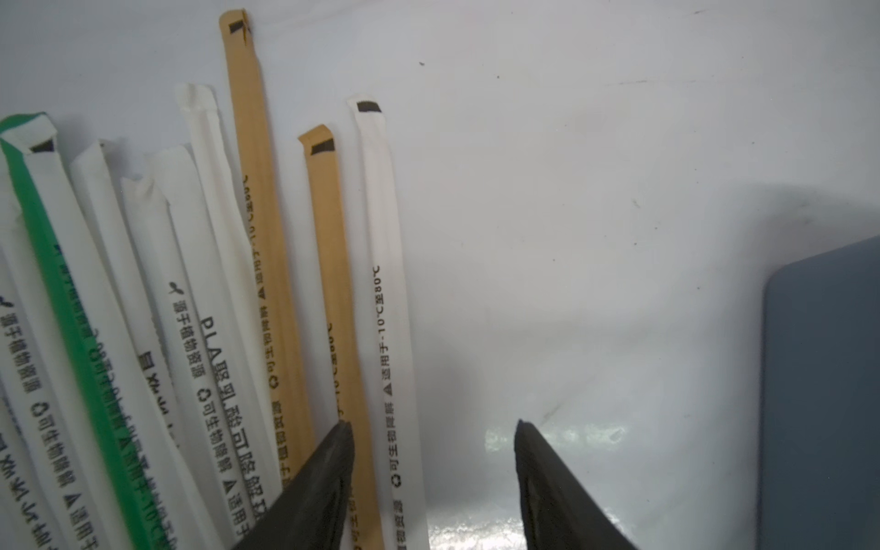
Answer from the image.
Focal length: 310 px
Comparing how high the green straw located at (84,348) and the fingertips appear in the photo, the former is higher.
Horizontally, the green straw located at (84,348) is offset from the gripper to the left.
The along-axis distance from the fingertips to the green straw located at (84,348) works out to 1.8 cm.
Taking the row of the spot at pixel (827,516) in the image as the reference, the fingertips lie above it.
